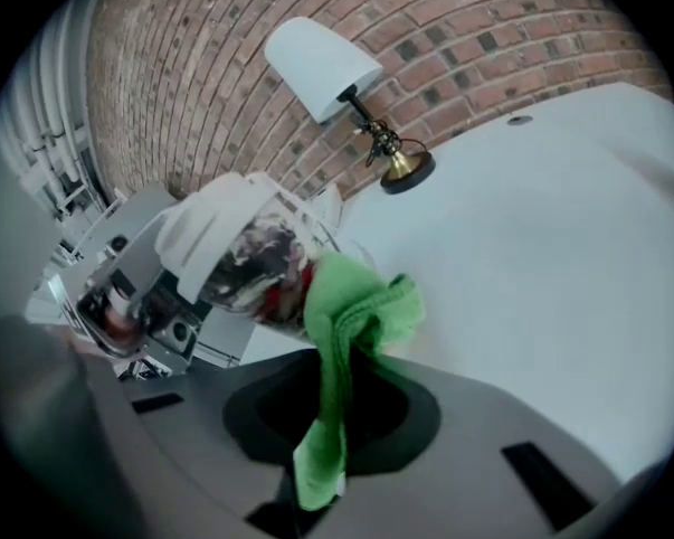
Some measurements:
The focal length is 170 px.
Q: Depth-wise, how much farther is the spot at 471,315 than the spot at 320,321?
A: approximately 28 mm
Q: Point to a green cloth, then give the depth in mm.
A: 356,320, 96 mm
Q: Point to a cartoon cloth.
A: not in the image
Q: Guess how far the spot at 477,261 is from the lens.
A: approximately 147 mm
